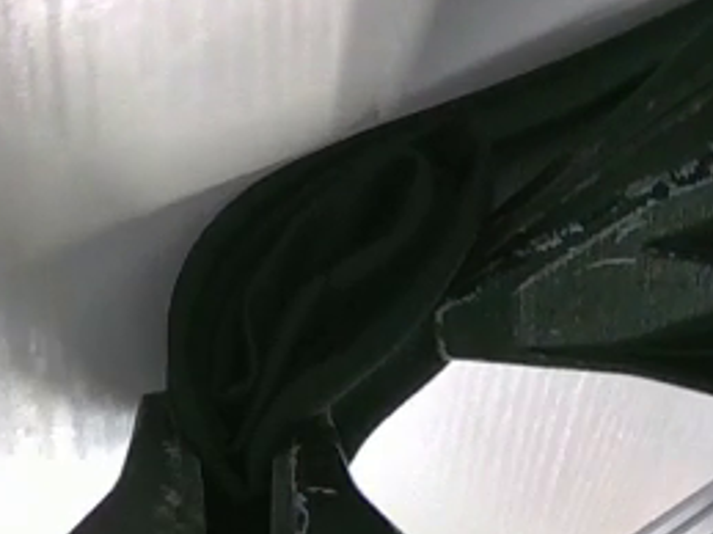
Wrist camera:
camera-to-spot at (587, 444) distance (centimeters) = 28.1
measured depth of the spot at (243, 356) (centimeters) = 13.6
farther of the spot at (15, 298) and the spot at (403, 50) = spot at (403, 50)
